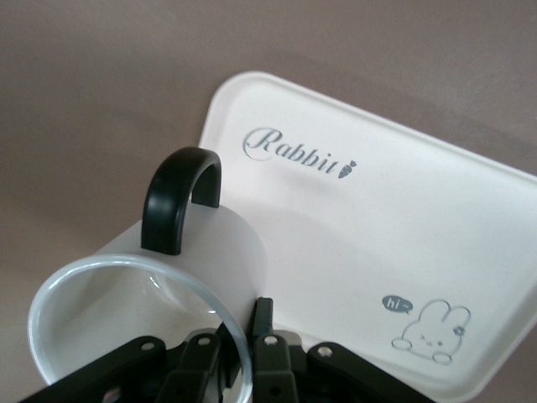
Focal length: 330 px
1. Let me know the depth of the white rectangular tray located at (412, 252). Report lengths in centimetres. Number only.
26.5
